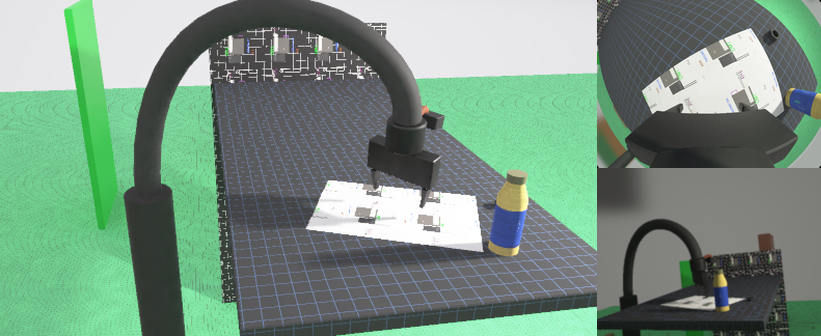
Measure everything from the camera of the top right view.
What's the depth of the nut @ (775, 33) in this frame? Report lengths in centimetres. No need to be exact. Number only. 13
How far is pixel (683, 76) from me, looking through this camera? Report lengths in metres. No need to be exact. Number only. 0.16
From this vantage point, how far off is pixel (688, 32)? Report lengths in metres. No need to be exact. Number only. 0.15
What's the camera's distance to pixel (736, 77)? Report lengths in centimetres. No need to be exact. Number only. 15
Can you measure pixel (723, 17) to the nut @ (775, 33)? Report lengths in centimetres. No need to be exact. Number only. 12
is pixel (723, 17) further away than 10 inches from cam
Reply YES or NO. NO
